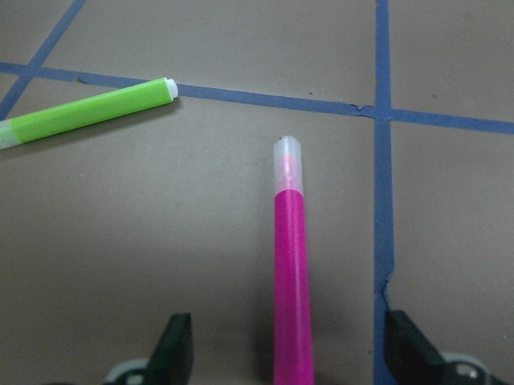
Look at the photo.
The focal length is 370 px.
Input: Looking at the image, how far left or right of the fingertips is the pink pen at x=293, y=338? Use mm. No need to be exact.
Output: right by 3
